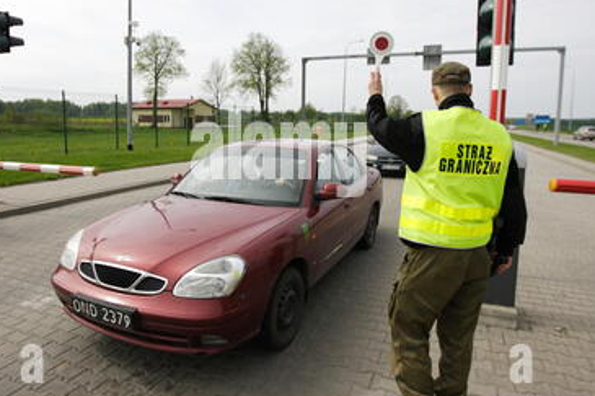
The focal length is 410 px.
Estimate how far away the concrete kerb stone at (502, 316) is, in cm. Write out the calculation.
Edge pixels: (480, 314), (520, 319)
Real size ≈ 34.2 cm
Size in the image = √((520 - 480)² + (319 - 314)²) = 40 px
Distance from the camera = focal length × real size / size in the image = 410 × 34.2 / 40 = 350.6 cm
